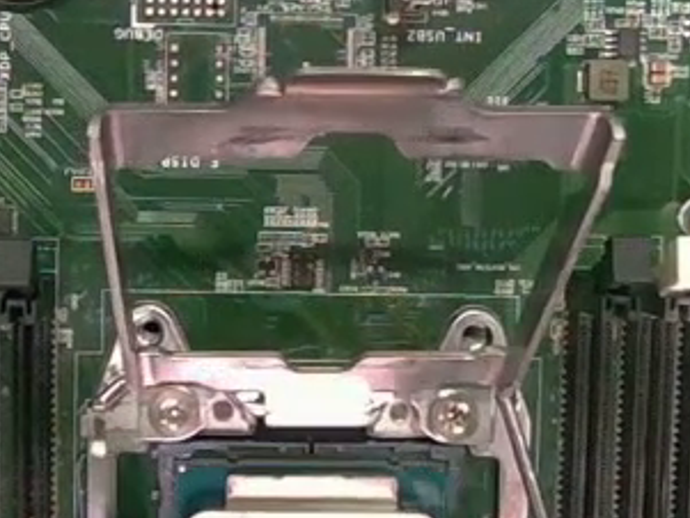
how far away is point (315, 365) from the camera in this shot
15.4cm
What's the range from the camera to point (168, 351)?
15.2cm
Estimate depth: point (328, 390).
15.1cm
